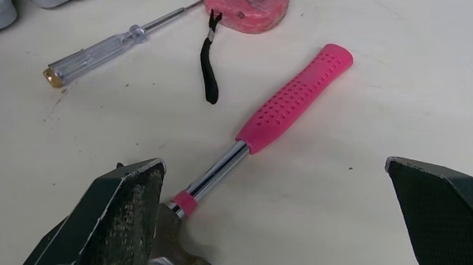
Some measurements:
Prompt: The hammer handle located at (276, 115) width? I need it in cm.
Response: Looks like 2.0 cm.

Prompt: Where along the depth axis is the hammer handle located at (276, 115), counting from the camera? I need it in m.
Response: Maybe 0.190 m.

